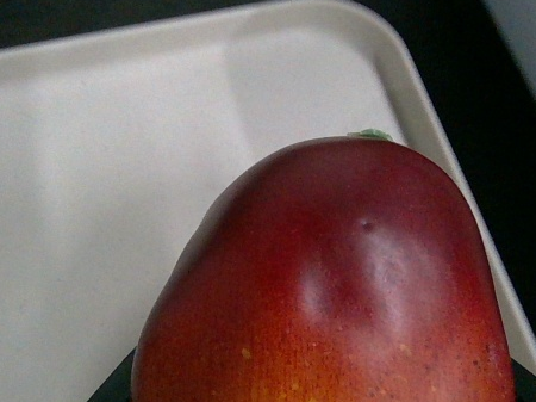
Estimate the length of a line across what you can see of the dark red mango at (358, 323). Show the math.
Real span ≈ 5.5 cm
Endpoints: (147, 323), (502, 323)
Span in pixels = 502 - 147 = 355 px
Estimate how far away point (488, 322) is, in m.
0.071
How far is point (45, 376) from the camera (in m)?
0.146
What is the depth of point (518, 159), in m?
0.177
